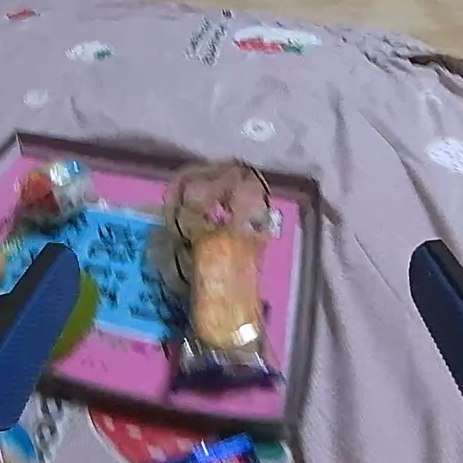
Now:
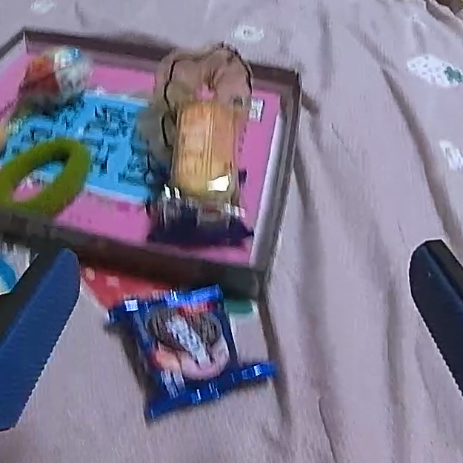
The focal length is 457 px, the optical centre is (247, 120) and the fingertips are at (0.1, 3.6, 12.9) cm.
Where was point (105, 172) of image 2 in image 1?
[115, 305]
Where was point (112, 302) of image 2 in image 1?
[137, 458]
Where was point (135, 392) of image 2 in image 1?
out of view
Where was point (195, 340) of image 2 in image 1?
out of view
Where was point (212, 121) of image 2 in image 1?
[233, 257]
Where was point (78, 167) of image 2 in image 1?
[85, 300]
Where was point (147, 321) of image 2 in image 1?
out of view
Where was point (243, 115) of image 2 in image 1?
[262, 239]
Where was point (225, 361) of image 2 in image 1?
out of view
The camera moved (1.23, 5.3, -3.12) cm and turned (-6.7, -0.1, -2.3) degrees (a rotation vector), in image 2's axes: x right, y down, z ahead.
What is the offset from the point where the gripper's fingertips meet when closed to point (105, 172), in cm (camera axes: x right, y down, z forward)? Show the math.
Match in image 1: (115, 305)
Lens distortion: too large to triangulate
Depth ≈ 34.6 cm
Right of the camera ≈ -11.2 cm
Down from the camera ≈ 4.1 cm
From the fingertips = (right, down, depth) - fingertips = (-11.2, 4.1, 34.6) - (0.1, 3.6, 12.9) = (-11.3, 0.5, 21.7) cm
Between the fingers? no
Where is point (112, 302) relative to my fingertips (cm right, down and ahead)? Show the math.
Match in image 1: (137, 458)
Lens distortion: too large to triangulate
Depth ≈ 25.8 cm
Right of the camera ≈ -8.4 cm
Down from the camera ≈ 11.3 cm
From the fingertips = (right, down, depth) - fingertips = (-8.4, 11.3, 25.8) - (0.1, 3.6, 12.9) = (-8.5, 7.7, 12.9) cm
Between the fingers? no
